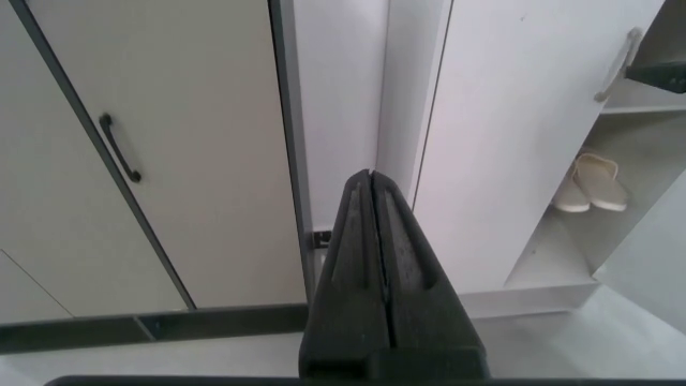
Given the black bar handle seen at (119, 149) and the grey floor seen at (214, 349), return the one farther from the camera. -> grey floor
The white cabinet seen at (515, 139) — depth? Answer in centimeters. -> 48.2
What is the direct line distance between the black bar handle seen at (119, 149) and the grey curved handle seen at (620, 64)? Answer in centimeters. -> 62.5
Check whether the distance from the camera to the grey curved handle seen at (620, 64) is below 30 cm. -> No
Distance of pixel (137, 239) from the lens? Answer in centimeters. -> 55.3
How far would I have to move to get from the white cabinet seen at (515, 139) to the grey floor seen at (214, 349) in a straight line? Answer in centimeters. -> 74.0
